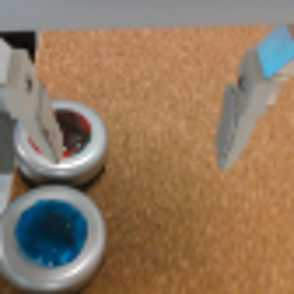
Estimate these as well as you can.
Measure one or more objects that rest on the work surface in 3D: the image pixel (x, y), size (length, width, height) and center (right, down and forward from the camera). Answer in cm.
silver red round container: [85, 162]; [6.8, 6.1, 3.9]; [-6.2, 0.4, 28.4] cm

